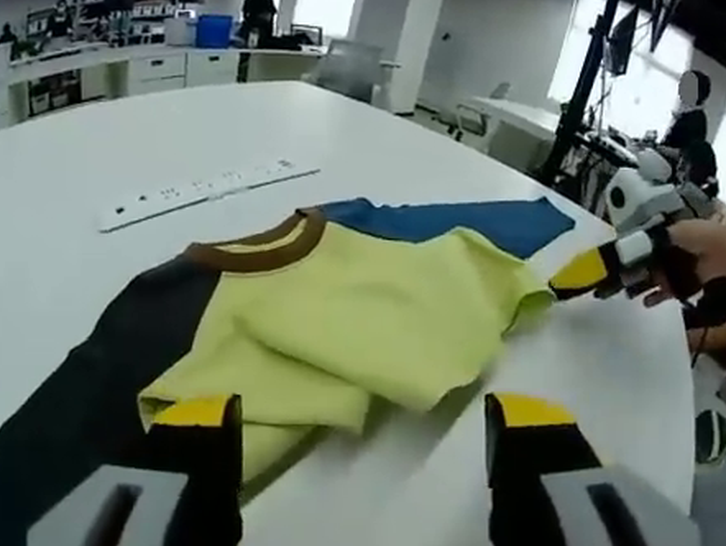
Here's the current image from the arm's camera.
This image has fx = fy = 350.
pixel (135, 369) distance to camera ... 6.7 in
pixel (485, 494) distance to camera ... 6.3 in
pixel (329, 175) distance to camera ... 17.5 in
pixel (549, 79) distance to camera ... 140.1 in
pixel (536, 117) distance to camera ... 77.4 in
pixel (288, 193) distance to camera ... 15.1 in
